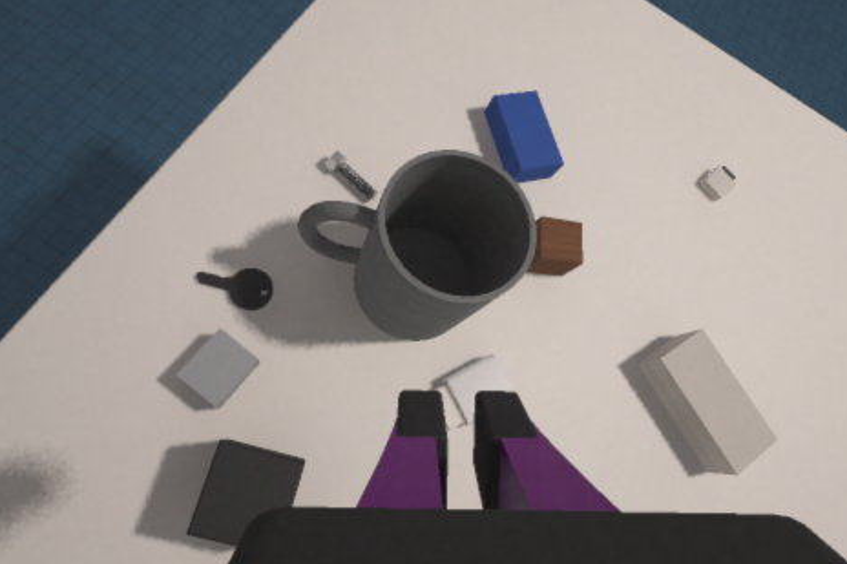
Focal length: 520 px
Would the tool's pointing direction hit within 0.92 cm of the mug at column 437, row 238?
Options: Yes | No
Answer: No
Move the end effector until it points at the bolt at column 353, row 176 — how far in each direction, sideways and vertical?
Options: left: 5.0 cm, down: 6.0 cm | right: 5.0 cm, down: 6.0 cm | right: 5.0 cm, up: 6.0 cm | left: 5.0 cm, up: 6.0 cm
Answer: left: 5.0 cm, up: 6.0 cm
Up or down from the gripper's aim in the wrist cam: how far to the cube at column 557, row 247?
Answer: Up: 1.5 cm
teleop check: sideways distance from claw to the block at column 218, row 367?
Options: left: 11.5 cm | right: 11.5 cm
Answer: left: 11.5 cm
Is the key at column 241, row 287 sitting left or right of the fingertips?
Options: left | right
Answer: left
